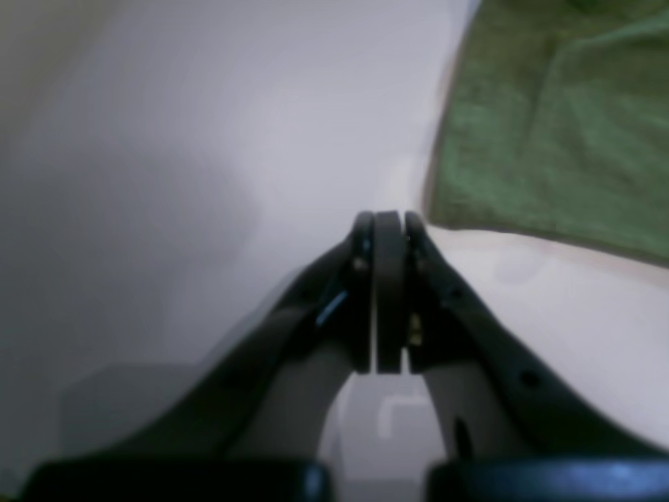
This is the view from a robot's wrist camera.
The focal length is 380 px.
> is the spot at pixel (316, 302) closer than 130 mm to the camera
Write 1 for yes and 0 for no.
1
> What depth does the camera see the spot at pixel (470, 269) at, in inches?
6.2 in, roughly.
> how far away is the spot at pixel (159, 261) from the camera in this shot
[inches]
It's 6.7 in away.
